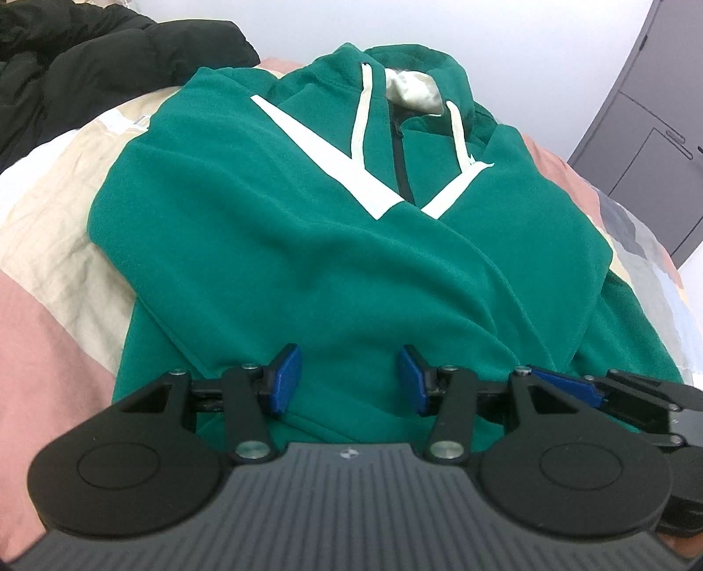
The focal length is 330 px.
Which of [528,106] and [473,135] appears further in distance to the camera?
[528,106]

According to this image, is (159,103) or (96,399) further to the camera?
(159,103)

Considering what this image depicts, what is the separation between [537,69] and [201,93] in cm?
157.3

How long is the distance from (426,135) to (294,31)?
127.1cm

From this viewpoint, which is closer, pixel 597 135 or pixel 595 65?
pixel 595 65

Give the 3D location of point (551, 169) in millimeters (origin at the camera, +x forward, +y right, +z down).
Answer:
(524, 380, -215)

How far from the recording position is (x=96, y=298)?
0.158 meters

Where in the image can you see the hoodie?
[334,246]

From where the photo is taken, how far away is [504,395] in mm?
89

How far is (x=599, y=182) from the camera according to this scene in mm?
1235

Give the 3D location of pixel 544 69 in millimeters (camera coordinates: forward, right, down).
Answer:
(1114, 906, -1004)

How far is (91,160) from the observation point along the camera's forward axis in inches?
9.33

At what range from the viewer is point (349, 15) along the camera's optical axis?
1074 millimetres

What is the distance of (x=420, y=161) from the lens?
1.088 feet

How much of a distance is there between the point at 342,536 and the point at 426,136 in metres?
0.396

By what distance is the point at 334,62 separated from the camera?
1.277ft

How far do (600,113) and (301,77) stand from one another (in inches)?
66.20

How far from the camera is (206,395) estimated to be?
0.086 metres
